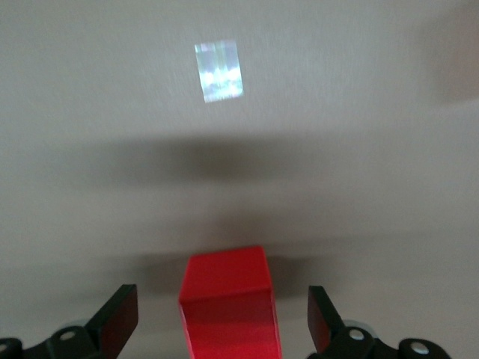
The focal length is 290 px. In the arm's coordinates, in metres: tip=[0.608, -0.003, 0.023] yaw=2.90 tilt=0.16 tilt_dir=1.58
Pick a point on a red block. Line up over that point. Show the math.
Red block: pixel (227, 297)
Spot straight below the gripper: (223, 292)
Offset right in the image: about 0.002 m
Offset up in the image: about 0.008 m
Image right, in the arm's axes = (cos(yaw), sin(yaw)) = (cos(2.90), sin(2.90)) = (-0.971, 0.239)
Image up, in the arm's axes = (-sin(yaw), cos(yaw)) = (-0.239, -0.971)
Move = offset right * image right + offset up * image up = 0.002 * (-0.971, 0.239) + 0.008 * (-0.239, -0.971) = (-0.004, -0.007) m
New position = tip + move = (0.608, -0.003) + (-0.004, -0.007) = (0.604, -0.010) m
Length of the move = sqrt((-0.004)^2 + (-0.007)^2) = 0.008 m
Lined up before moving (within 0.02 m)? 0.008 < 0.02, so yes
